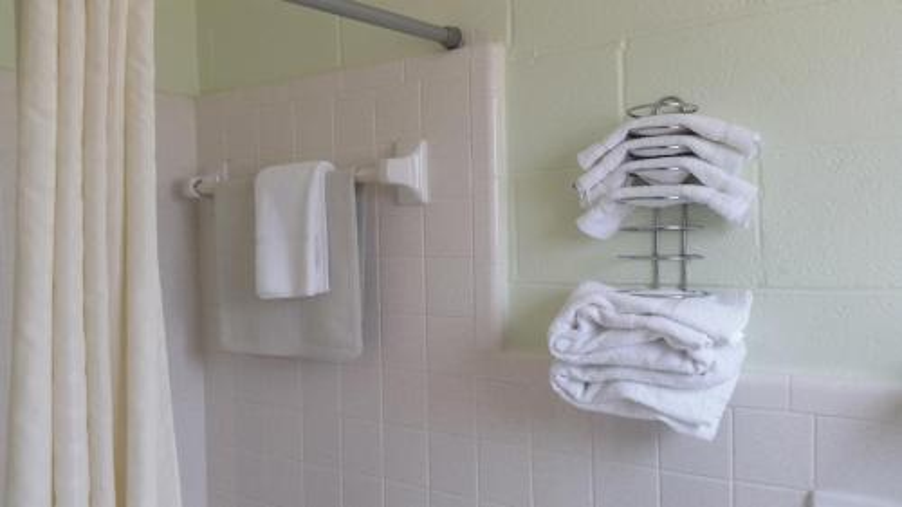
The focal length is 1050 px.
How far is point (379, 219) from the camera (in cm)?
203.4
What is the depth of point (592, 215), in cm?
171.6
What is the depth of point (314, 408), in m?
2.143
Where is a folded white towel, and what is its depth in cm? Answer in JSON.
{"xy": [652, 316], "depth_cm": 153.7}
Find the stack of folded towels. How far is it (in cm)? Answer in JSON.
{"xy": [650, 356], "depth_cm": 153.4}
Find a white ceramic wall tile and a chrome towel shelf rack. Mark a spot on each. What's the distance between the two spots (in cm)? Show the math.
White ceramic wall tile: at (774, 448), depth: about 161.5 cm
Chrome towel shelf rack: at (657, 202), depth: about 164.6 cm
Difference in the image plane: about 41.6 cm
Depth difference = 164.6 - 161.5 = 3.1 cm
Straight-line distance = sqrt(difference in the image plane^2 + depth difference^2) = sqrt(41.6^2 + 3.1^2) = 41.7 cm
